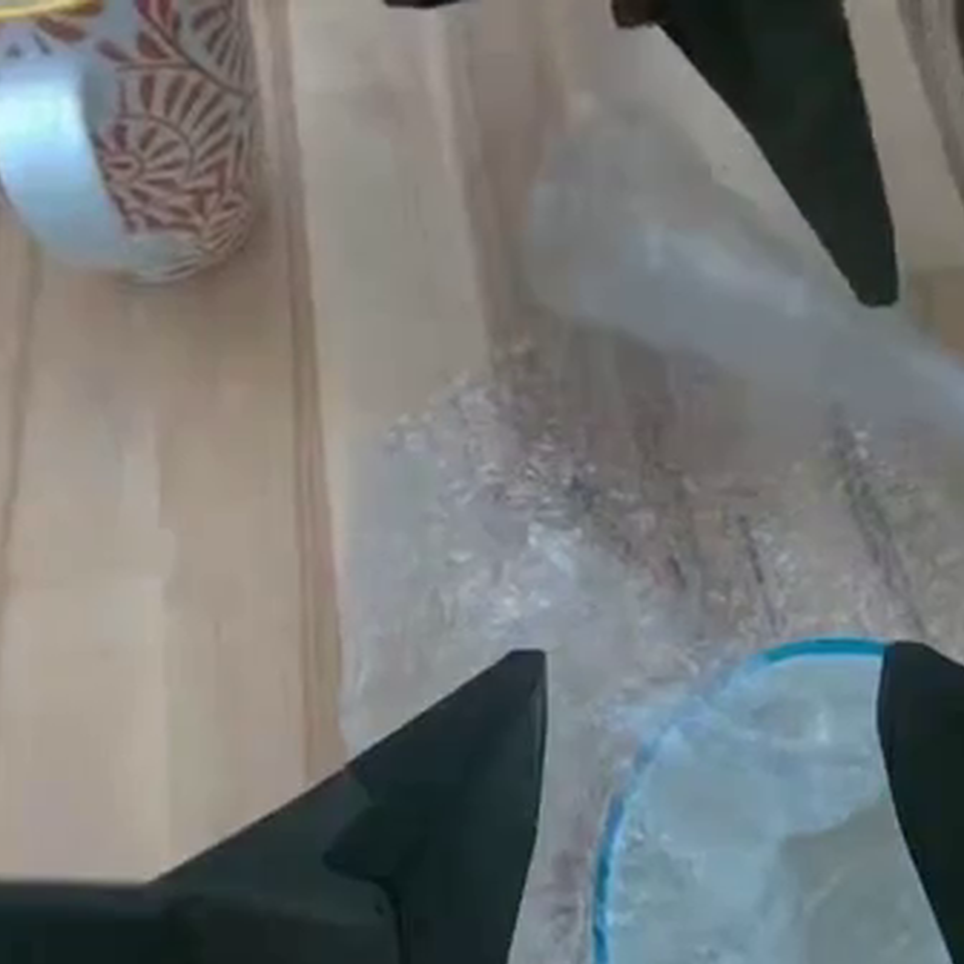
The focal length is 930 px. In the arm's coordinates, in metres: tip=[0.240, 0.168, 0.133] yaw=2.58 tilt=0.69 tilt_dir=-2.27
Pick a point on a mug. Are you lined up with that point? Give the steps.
Mug: at (87, 96)
Spot straight below the gripper: (602, 762)
Gap right in the image ≈ -0.114 m
Gap up in the image ≈ 0.123 m
Image right, in the arm's axes = (cos(yaw), sin(yaw)) = (cos(2.58), sin(2.58)) = (-0.846, 0.533)
Image up, in the arm's axes = (-sin(yaw), cos(yaw)) = (-0.533, -0.846)
Move = gap right × image right + gap up × image up = -0.114 × (-0.846, 0.533) + 0.123 × (-0.533, -0.846) = (0.031, -0.165) m
New position = tip + move = (0.240, 0.168) + (0.031, -0.165) = (0.271, 0.003) m
Length of the move = √(0.031² + (-0.165)²) = 0.168 m
Lined up (within 0.02 m)? 0.168 ≥ 0.02, so no
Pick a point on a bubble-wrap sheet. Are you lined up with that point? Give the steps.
Bubble-wrap sheet: at (724, 477)
Spot straight below the gripper: (602, 762)
Gap right in the image ≈ 0.035 m
Gap up in the image ≈ 0.081 m
Image right, in the arm's axes = (cos(yaw), sin(yaw)) = (cos(2.58), sin(2.58)) = (-0.846, 0.533)
Image up, in the arm's axes = (-sin(yaw), cos(yaw)) = (-0.533, -0.846)
Move = gap right × image right + gap up × image up = 0.035 × (-0.846, 0.533) + 0.081 × (-0.533, -0.846) = (-0.073, -0.050) m
New position = tip + move = (0.240, 0.168) + (-0.073, -0.050) = (0.167, 0.118) m
Length of the move = √((-0.073)² + (-0.050)²) = 0.088 m
Lined up (within 0.02 m)? 0.088 ≥ 0.02, so no
